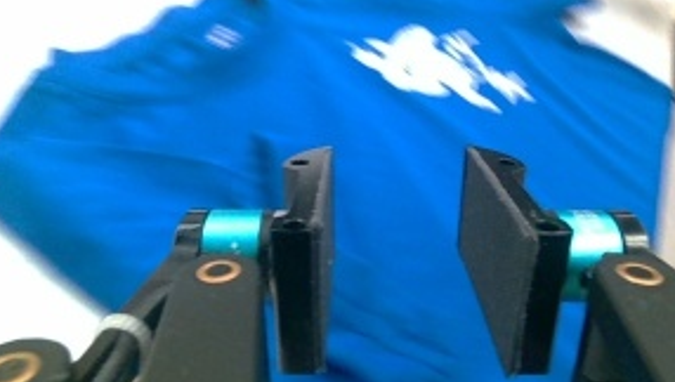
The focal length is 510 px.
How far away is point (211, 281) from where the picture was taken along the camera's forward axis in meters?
0.071

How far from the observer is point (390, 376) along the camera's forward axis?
0.517 feet

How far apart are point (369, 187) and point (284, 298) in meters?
0.130

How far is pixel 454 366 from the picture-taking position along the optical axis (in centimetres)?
16.3

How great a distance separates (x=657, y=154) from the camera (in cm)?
25.7

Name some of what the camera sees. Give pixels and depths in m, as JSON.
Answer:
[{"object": "shirt", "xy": [385, 116], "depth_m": 0.242}]

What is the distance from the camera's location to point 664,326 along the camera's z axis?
0.060m

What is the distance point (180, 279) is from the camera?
72mm

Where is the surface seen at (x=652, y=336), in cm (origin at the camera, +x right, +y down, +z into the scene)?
(3.7, 1.7, 5.9)

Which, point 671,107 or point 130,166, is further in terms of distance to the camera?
point 671,107

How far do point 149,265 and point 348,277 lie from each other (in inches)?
2.60

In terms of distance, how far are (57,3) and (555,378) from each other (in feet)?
0.945

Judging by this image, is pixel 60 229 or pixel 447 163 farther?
pixel 447 163

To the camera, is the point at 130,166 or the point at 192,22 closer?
the point at 130,166

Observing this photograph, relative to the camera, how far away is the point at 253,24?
270mm

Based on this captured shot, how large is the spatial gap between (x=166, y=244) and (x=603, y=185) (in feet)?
0.628

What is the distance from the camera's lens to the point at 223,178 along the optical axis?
7.88 inches

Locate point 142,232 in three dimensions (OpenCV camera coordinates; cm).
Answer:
(-6.6, 1.4, 17.7)
